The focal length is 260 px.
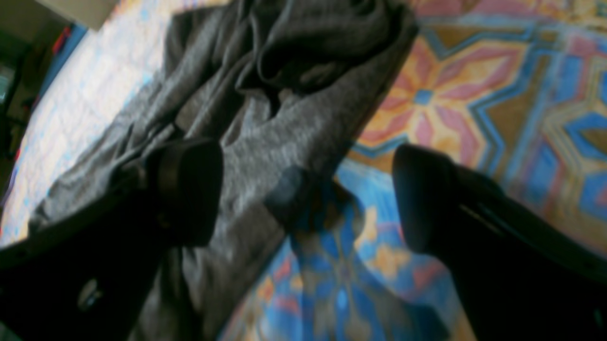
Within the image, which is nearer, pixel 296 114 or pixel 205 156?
pixel 205 156

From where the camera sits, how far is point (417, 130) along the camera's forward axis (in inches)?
4.79

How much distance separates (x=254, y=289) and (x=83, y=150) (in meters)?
0.376

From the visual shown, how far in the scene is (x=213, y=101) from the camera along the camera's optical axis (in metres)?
0.210

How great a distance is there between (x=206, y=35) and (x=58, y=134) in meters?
0.415

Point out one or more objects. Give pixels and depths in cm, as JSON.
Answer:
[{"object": "t-shirt", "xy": [284, 132], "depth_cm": 14.8}]

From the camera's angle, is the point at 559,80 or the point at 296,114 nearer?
the point at 559,80

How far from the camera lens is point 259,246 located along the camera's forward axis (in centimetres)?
14.6

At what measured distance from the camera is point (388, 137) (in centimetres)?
12.8

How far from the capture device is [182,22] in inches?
10.96

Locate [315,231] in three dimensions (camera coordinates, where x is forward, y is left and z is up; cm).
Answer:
(13.6, -0.6, -3.2)

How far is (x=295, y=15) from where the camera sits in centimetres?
15.1

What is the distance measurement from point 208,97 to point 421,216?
0.668ft

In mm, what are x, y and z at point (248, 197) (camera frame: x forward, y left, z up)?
(152, 32, -16)

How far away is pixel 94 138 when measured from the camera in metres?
0.360

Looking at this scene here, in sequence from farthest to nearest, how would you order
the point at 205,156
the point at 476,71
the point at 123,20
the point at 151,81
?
the point at 123,20, the point at 151,81, the point at 476,71, the point at 205,156

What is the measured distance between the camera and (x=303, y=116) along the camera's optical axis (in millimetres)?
141

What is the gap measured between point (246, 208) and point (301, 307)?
0.060 meters
